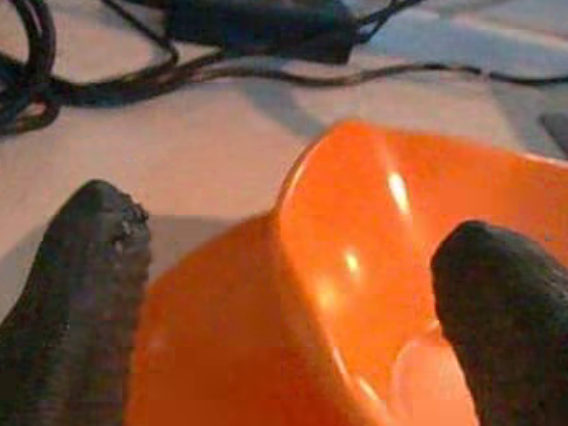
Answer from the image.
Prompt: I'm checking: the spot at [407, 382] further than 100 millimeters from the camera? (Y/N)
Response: Y

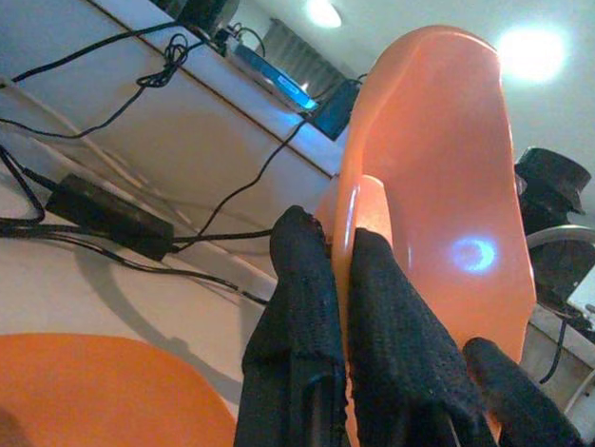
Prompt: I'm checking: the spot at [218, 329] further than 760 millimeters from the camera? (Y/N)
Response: N

